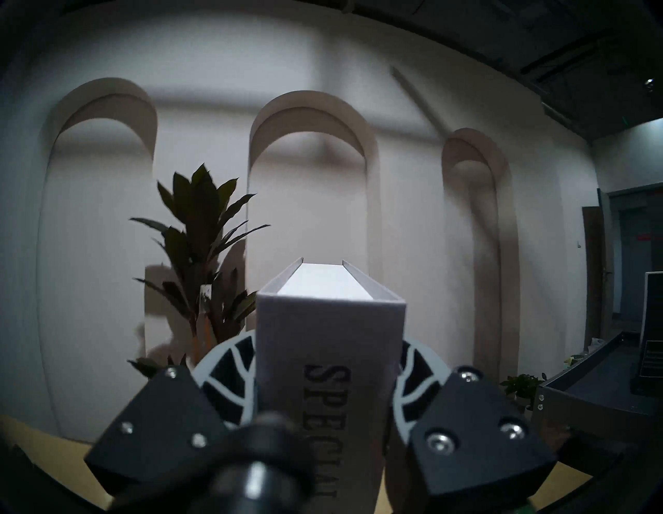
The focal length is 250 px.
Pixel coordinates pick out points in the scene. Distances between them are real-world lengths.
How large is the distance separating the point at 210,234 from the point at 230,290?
1.043ft

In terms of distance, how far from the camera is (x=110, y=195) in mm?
1266

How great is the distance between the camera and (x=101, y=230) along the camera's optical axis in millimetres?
1240

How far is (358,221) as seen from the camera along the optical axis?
1.698 m

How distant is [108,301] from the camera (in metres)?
1.229

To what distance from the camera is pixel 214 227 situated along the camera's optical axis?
3.454ft

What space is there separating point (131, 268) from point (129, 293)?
0.138 m

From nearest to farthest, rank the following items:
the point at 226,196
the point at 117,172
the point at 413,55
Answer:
the point at 226,196, the point at 117,172, the point at 413,55

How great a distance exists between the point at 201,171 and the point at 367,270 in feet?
3.781

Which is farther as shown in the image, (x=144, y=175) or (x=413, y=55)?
(x=413, y=55)

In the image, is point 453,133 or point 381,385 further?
point 453,133

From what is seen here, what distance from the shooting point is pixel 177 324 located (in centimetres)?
118.4

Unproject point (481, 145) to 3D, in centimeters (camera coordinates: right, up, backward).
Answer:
(133.7, 93.8, -198.8)

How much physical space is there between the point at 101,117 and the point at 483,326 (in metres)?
3.131

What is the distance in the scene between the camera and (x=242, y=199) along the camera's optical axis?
1.098 meters

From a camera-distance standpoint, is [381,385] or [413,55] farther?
[413,55]

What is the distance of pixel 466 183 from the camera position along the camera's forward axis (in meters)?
2.005

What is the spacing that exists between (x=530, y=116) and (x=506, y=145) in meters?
0.683

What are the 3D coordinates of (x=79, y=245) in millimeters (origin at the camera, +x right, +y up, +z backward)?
(-1384, 54, -1198)

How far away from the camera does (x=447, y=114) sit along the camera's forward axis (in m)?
1.754

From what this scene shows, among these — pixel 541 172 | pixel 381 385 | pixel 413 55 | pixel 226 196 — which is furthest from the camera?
pixel 541 172

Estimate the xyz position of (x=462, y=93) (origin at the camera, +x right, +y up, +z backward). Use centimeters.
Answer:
(110.9, 130.7, -182.4)

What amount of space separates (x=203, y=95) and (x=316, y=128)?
0.727m
